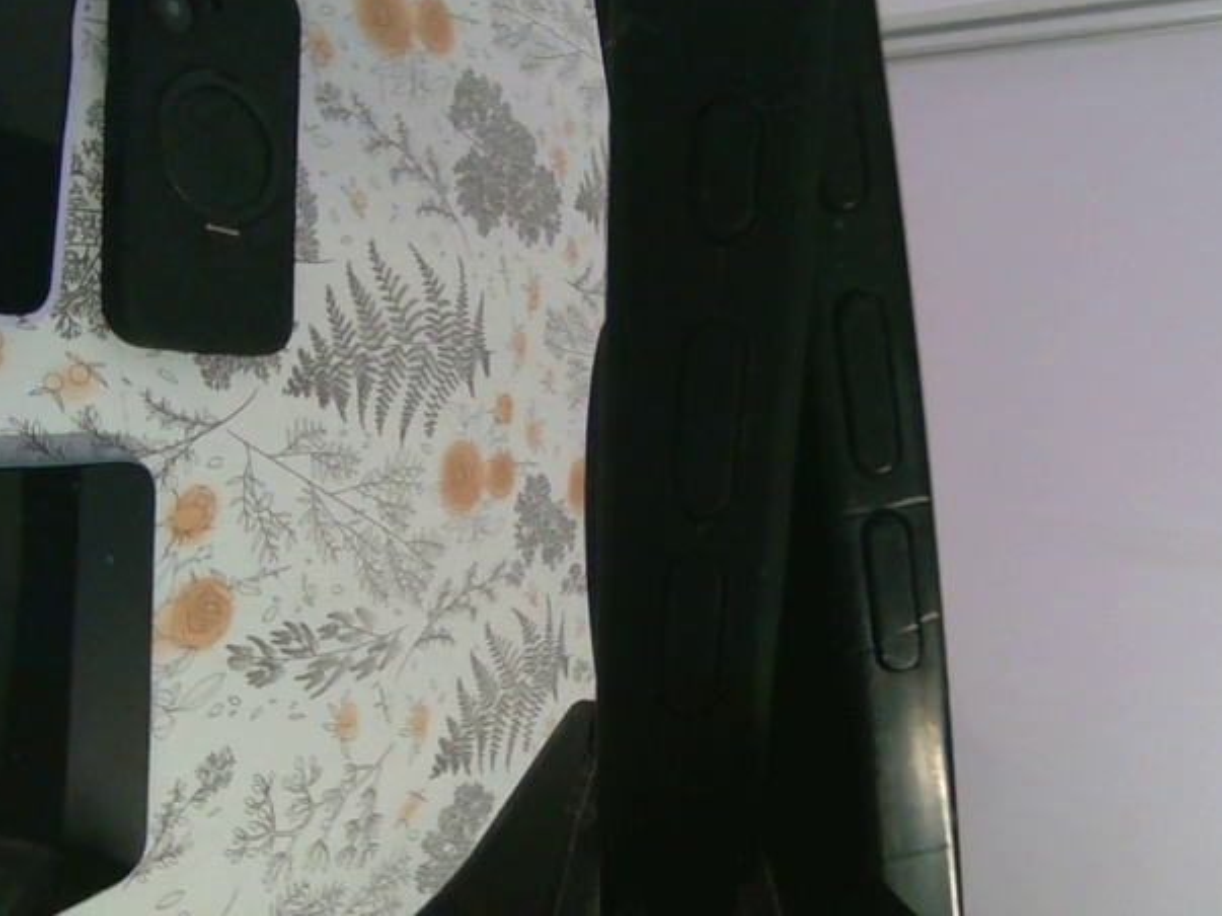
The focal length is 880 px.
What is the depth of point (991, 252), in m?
0.72
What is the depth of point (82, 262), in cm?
28.7
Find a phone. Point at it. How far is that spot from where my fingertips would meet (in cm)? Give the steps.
Where the fingertips would meet: pixel (669, 744), depth ≈ 9.5 cm
Phone: pixel (197, 225), depth ≈ 31.6 cm
Forward = object depth − fingertip depth = 31.6 − 9.5 = 22.1 cm
Right of the fingertips ≈ -16.7 cm
Down from the fingertips ≈ -10.7 cm
Distance = √(forward² + right² + down²) = √(22.1² + (-16.7)² + (-10.7)²) = 29.7 cm
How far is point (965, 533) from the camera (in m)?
0.73
